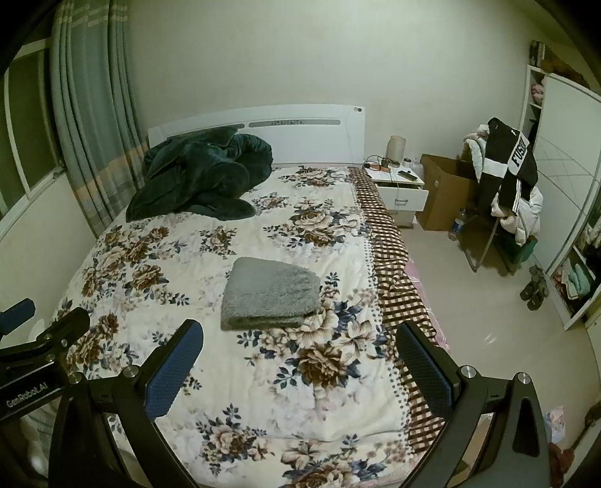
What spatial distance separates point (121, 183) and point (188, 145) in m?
0.894

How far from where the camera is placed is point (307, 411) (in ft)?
2.095

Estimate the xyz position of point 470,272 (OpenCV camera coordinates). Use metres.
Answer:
(1.630, 0.174, 1.775)

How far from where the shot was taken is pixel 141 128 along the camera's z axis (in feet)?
5.246

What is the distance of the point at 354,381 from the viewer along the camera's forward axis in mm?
710

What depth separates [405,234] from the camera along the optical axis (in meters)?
2.180

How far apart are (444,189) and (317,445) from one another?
2141mm

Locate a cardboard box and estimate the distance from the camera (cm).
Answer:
[447,188], 176.7 cm

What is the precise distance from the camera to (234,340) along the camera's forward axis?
0.831 m

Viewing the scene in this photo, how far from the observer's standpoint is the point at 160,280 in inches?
40.74

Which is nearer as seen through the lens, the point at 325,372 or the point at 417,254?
the point at 325,372

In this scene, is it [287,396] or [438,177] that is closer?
[287,396]

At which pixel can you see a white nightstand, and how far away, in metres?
(398,188), 1.821 metres

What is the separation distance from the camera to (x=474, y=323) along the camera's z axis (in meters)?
1.406

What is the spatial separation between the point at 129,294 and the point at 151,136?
1614 millimetres

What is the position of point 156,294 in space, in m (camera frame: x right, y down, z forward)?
(-0.704, 0.199, 0.972)

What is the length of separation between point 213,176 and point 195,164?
0.150m

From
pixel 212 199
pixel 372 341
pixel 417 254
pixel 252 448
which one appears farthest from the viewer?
pixel 417 254

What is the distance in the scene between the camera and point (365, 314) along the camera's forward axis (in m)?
0.913
